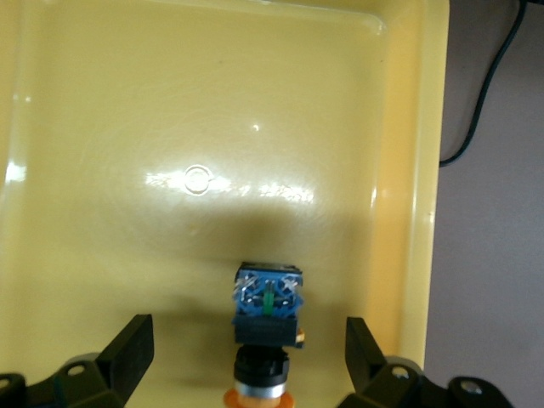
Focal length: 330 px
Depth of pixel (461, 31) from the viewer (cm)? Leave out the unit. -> 21.2
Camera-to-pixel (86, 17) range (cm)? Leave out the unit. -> 19.1
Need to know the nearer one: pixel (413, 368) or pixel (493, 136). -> pixel (413, 368)
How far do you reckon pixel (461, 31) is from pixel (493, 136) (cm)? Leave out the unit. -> 7.2
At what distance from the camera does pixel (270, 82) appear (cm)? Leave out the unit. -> 20.0
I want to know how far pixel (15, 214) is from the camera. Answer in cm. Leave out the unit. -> 18.6
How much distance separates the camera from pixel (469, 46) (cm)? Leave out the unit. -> 21.2
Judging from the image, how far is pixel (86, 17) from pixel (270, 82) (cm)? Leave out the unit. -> 11.4
